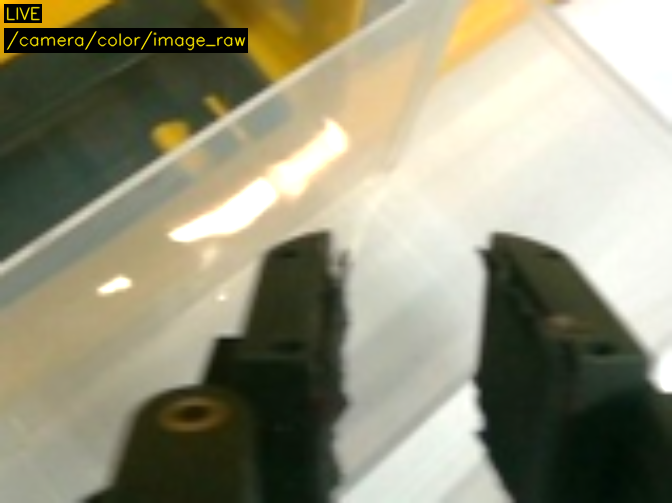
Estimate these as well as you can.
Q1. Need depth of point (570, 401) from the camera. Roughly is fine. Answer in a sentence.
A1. That's 3 inches.

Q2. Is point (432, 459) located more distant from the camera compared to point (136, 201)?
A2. yes

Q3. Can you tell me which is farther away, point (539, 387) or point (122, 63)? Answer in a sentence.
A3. It's point (122, 63).

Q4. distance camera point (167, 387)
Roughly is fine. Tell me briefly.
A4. Depth: 8 inches.

